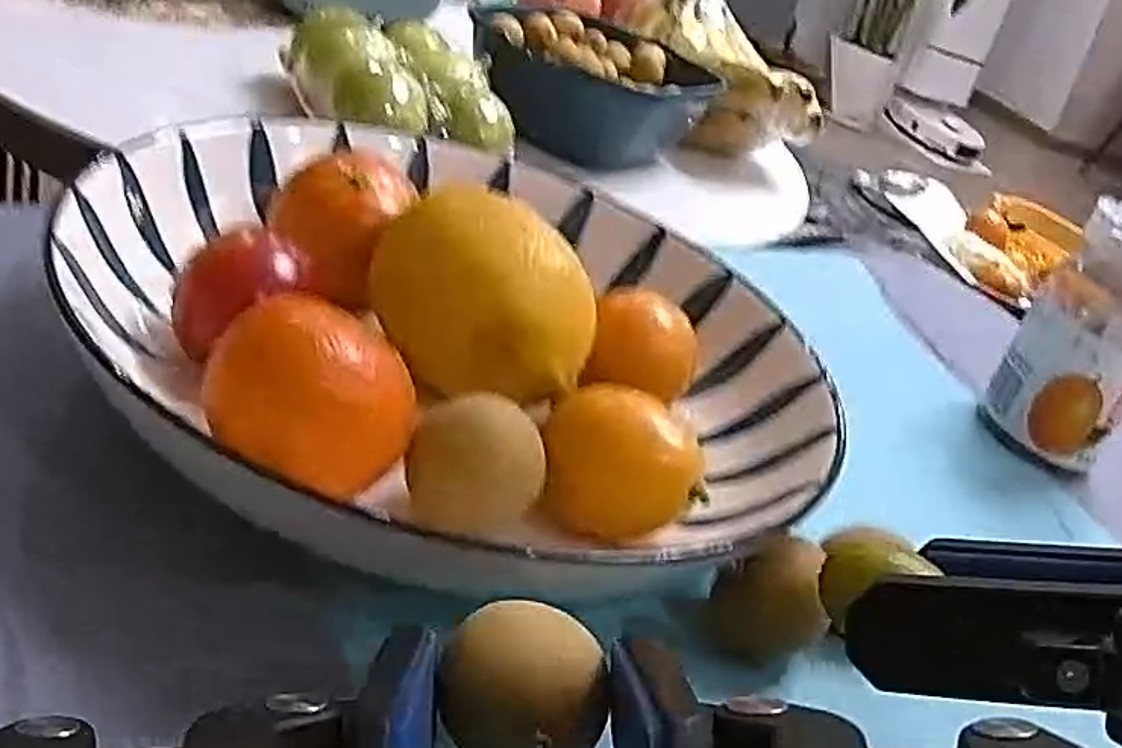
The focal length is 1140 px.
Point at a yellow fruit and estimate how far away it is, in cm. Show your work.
Pixel: (475, 466)
Edge pixels: (404, 464), (545, 464)
Apparent size = 545 - 404 = 141 px
True size ≈ 2.7 cm
Depth = focal length · true size / apparent size = 1140 · 2.7 / 141 = 21.8 cm
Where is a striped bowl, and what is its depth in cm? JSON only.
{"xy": [129, 220], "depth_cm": 25.6}
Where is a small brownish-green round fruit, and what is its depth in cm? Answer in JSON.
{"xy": [525, 700], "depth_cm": 14.7}
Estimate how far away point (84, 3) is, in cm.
83.3
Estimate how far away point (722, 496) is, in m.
0.25
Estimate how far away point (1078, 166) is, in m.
4.18
